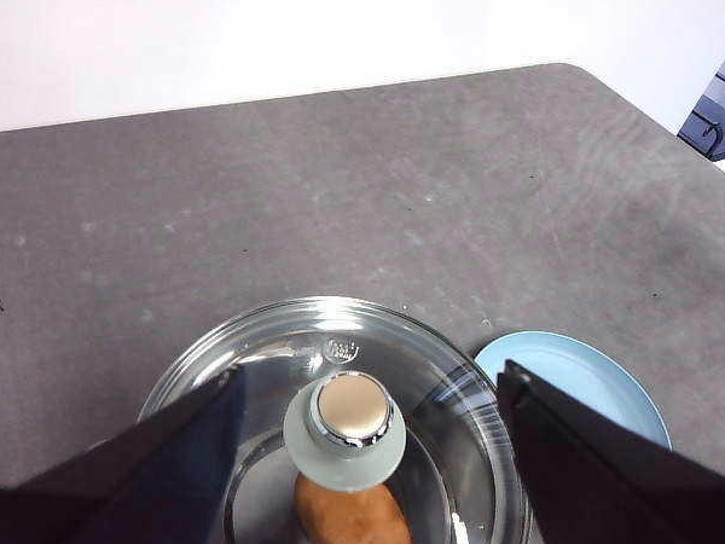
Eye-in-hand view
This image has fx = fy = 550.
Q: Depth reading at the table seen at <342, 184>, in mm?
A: 732 mm.
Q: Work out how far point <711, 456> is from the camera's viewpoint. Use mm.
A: 540 mm.
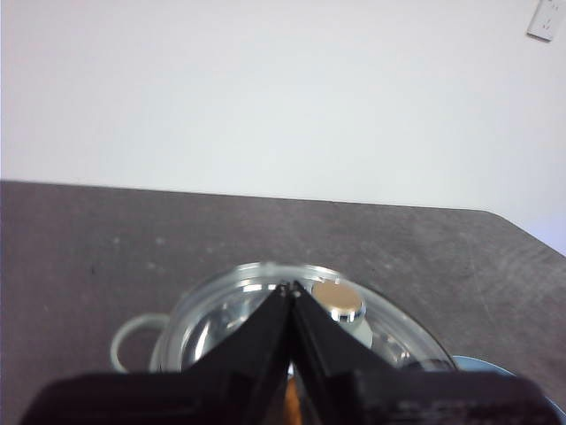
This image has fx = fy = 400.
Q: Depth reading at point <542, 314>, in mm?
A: 729 mm.
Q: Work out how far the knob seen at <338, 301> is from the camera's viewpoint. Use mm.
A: 290 mm.
